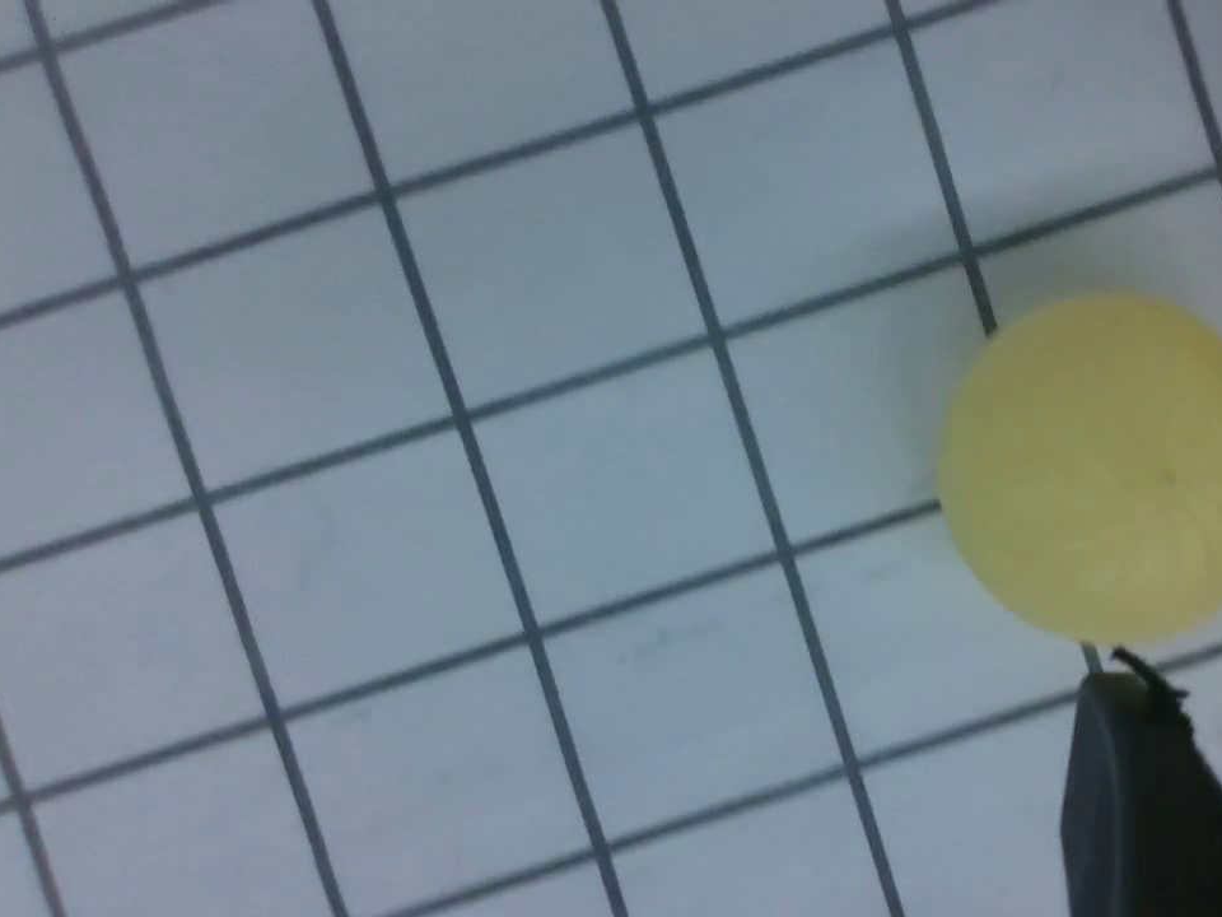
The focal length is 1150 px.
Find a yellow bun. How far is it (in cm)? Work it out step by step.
Location: (1110, 460)
Edge pixels: (1107, 294), (1107, 642)
Size in the image = 642 - 294 = 348 px
True size: about 5.7 cm
Distance from the camera = focal length * true size / size in the image = 1150 * 5.7 / 348 = 18.8 cm
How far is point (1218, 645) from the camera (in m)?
0.22
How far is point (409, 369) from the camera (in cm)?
21.2
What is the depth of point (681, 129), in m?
0.21
